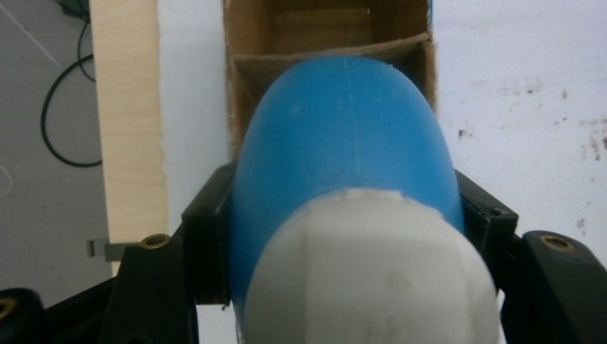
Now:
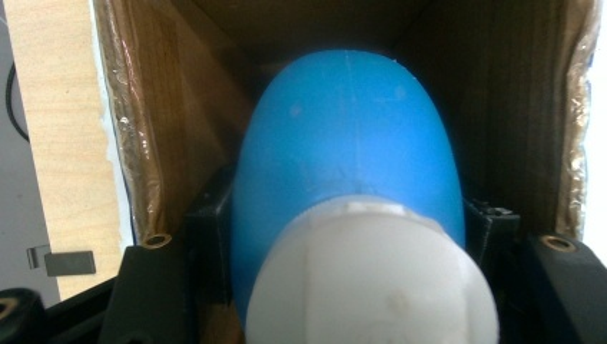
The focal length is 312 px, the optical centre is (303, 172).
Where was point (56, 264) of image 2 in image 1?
[113, 252]
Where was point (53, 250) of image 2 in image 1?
[111, 241]
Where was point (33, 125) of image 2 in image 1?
[106, 144]
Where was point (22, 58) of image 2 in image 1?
[103, 95]
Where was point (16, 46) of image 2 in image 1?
[100, 87]
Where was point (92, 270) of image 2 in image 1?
hidden
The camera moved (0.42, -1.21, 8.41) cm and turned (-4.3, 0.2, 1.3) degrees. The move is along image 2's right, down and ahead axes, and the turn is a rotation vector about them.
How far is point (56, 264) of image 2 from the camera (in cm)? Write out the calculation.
Match in image 1: (113, 252)
Lens distortion: small
Without the rotation = (113, 252) rotated by (4.3, -0.2, -1.3) degrees = (116, 232)
Parallax in x = 116 - 56 = 60 px
Pixels from centre = 116 - 303 = -187 px
Depth = (focal length · move right - pixels from centre · move ahead) / parallax = (312 · 0.42 - (-187) · 8.41) / 60 = (131.04 - (-1572.67)) / 60 = 1703.71 / 60 = 28.4 cm
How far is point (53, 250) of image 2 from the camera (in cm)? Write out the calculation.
Match in image 1: (111, 241)
Lens distortion: small
Without the rotation = (111, 241) rotated by (4.3, -0.2, -1.3) degrees = (114, 221)
Parallax in x = 114 - 53 = 61 px
Pixels from centre = 114 - 303 = -189 px
Depth = (focal length · move right - pixels from centre · move ahead) / parallax = (312 · 0.42 - (-189) · 8.41) / 61 = (131.04 - (-1589.49)) / 61 = 1720.53 / 61 = 28.2 cm
